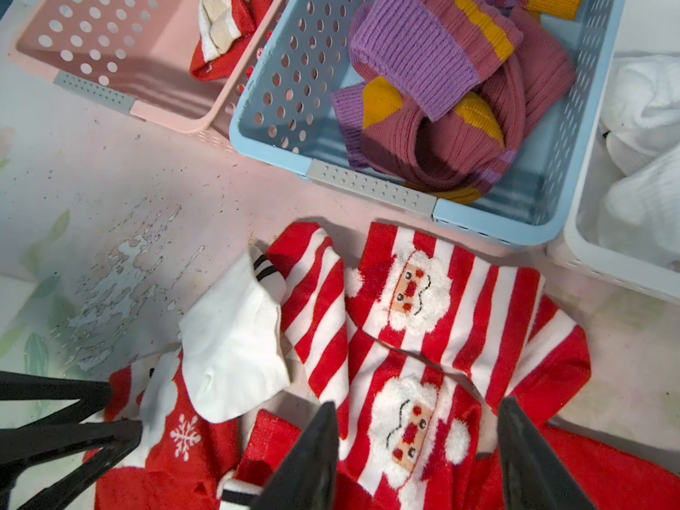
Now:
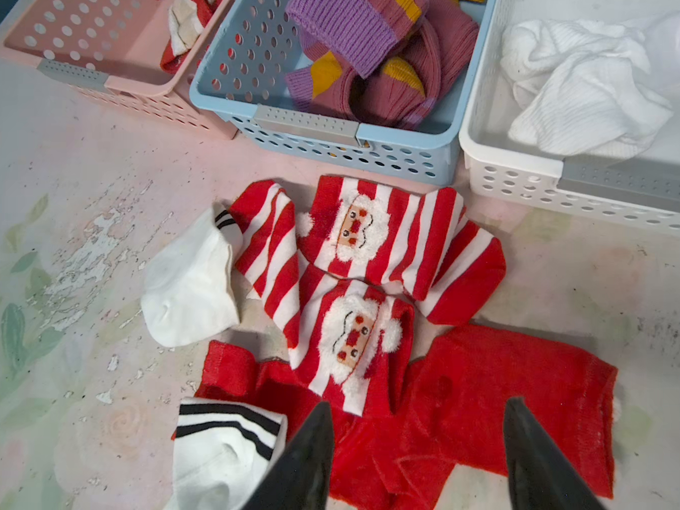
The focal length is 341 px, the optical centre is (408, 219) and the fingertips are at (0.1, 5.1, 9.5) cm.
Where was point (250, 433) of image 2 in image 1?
out of view
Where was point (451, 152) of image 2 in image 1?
[544, 237]
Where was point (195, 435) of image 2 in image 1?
out of view
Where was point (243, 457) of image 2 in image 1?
out of view
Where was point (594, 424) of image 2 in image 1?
out of view
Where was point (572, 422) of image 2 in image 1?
out of view
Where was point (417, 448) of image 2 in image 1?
out of view
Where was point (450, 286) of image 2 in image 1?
[524, 380]
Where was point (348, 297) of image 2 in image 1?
[404, 380]
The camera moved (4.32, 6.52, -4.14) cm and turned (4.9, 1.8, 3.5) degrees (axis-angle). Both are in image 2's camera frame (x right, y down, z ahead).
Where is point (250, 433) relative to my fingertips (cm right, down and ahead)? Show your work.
In image 1: out of view, so can't triangulate
Estimated depth ≈ 23.5 cm
Right of the camera ≈ -11.0 cm
Down from the camera ≈ 13.8 cm
From the fingertips = (right, down, depth) − fingertips = (-11.0, 13.8, 23.5) − (0.1, 5.1, 9.5) = (-11.1, 8.7, 14.0) cm
If I closed now, would that point be between the fingertips? no
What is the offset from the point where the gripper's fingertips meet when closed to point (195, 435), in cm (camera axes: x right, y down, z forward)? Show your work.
In image 1: out of view, so can't triangulate
Estimated depth ≈ 24.1 cm
Right of the camera ≈ -15.2 cm
Down from the camera ≈ 14.3 cm
From the fingertips = (right, down, depth) − fingertips = (-15.2, 14.3, 24.1) − (0.1, 5.1, 9.5) = (-15.3, 9.2, 14.6) cm
If I closed now, would that point be between the fingertips? no
